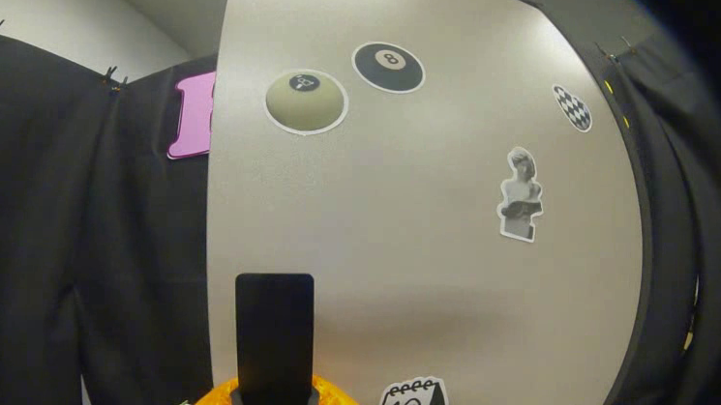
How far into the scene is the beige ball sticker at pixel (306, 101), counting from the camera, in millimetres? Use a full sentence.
The distance between the lens and the beige ball sticker at pixel (306, 101) is 179 millimetres.

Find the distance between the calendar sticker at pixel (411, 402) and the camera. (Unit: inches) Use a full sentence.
The camera is separated from the calendar sticker at pixel (411, 402) by 6.0 inches.

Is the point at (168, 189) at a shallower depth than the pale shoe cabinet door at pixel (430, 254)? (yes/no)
no

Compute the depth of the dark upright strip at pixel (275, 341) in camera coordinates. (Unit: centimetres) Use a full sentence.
Looking through the camera, the dark upright strip at pixel (275, 341) is about 11.9 centimetres away.

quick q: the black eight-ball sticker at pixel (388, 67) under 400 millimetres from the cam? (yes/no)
yes

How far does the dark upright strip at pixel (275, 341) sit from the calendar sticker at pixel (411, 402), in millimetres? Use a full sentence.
The estimated distance from the dark upright strip at pixel (275, 341) to the calendar sticker at pixel (411, 402) is 103 millimetres.

